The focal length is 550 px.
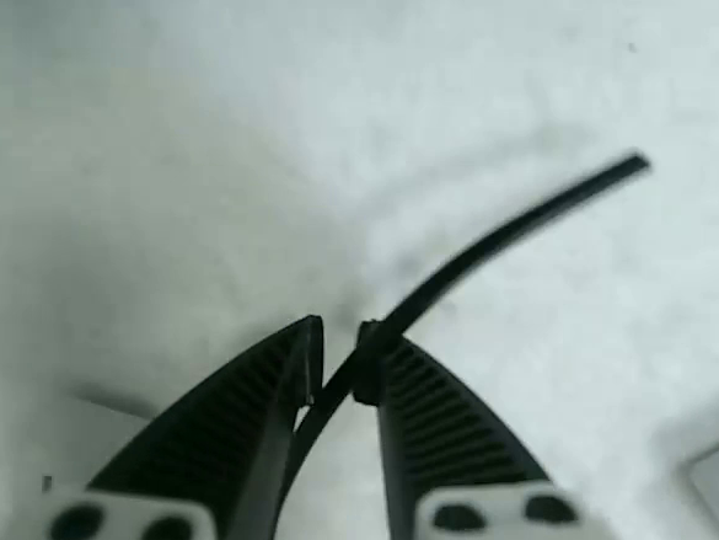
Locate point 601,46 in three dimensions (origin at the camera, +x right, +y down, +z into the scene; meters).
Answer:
(0.048, -0.044, 0.109)

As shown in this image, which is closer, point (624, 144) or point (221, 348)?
point (624, 144)

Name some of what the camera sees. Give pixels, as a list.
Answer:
- plug cord [494, 247]

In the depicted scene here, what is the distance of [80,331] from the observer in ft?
0.46

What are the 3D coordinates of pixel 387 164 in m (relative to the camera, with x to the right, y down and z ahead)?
(0.006, -0.023, 0.120)

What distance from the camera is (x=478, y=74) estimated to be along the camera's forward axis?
0.368 feet

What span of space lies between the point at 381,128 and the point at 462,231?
0.095 feet

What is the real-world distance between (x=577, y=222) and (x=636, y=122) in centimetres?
2.3

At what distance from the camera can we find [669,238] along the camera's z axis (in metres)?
0.12

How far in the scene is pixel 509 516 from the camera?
2.98 inches

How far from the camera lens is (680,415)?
0.14 m

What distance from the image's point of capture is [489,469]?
0.290ft

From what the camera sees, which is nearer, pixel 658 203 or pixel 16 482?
pixel 658 203

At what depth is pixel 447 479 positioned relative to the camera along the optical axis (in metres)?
0.09

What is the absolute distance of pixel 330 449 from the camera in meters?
0.14

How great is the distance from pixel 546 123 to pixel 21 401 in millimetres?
146

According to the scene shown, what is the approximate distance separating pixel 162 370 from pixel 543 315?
9.5cm

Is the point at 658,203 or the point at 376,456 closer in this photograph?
the point at 658,203
